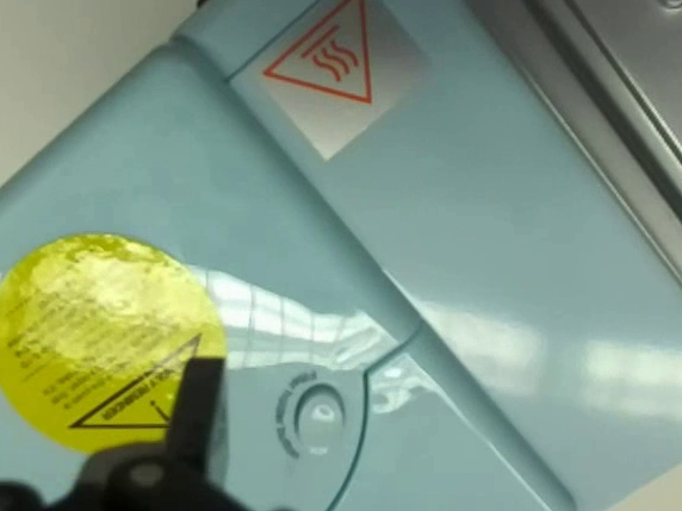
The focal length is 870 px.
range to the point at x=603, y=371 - 10 inches
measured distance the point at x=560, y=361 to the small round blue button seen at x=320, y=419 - 3 inches
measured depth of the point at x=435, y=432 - 10 inches
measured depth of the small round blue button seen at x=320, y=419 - 9 inches
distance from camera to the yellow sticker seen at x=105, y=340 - 9 inches
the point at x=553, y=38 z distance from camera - 9 inches
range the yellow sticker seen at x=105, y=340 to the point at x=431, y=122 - 4 inches
